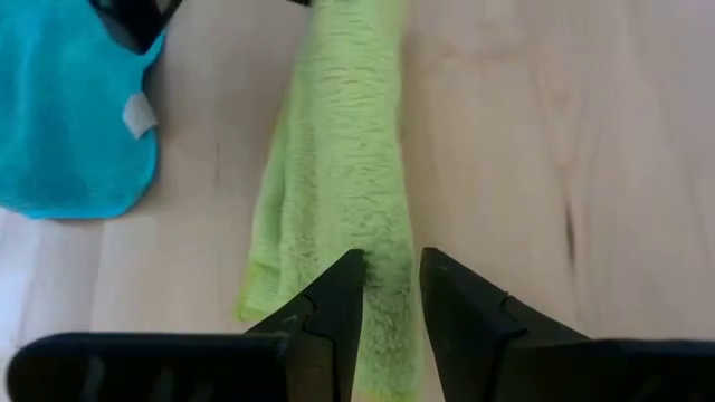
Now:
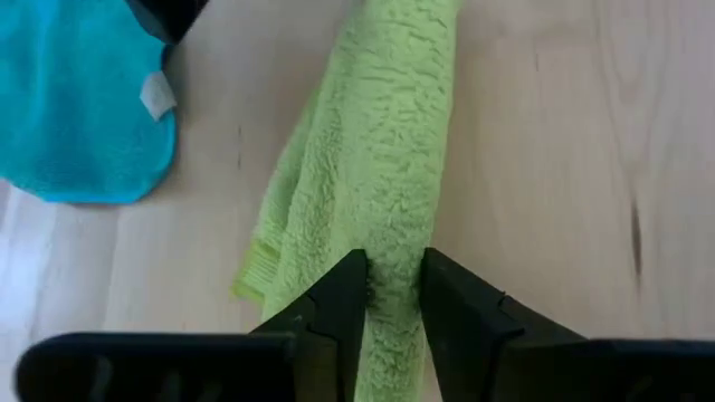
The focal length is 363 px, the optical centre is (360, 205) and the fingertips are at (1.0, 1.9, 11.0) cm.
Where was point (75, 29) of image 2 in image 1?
[58, 55]
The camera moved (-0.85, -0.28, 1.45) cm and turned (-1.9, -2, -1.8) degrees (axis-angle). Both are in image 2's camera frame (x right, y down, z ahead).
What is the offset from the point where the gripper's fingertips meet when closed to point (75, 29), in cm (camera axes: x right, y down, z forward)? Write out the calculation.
Same point in image 1: (58, 55)
Lens distortion: small
Corrected for the turn = (58, 55) rotated by (1.9, 2, 1.8) degrees = (80, 36)
Shift in y = 36 − 29 = 7 px, too small to triangulate
Estimated depth ≈ 22.9 cm
Right of the camera ≈ -18.3 cm
Down from the camera ≈ -11.2 cm
Offset = (right, down, depth) − fingertips = (-18.3, -11.2, 22.9) − (1.0, 1.9, 11.0) = (-19.3, -13.1, 11.9) cm
Between the fingers? no
